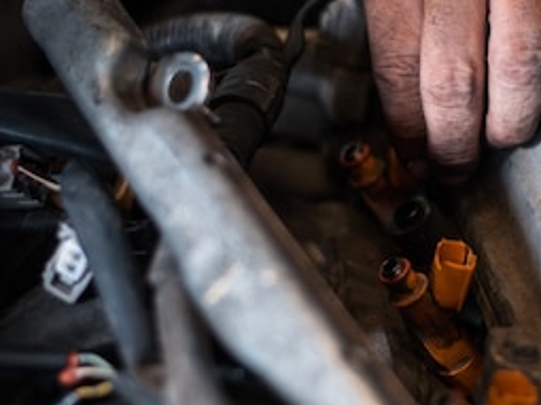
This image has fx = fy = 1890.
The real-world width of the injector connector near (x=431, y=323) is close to 0.7 inches.
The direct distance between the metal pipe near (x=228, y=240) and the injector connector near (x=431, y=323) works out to 5.4 inches.
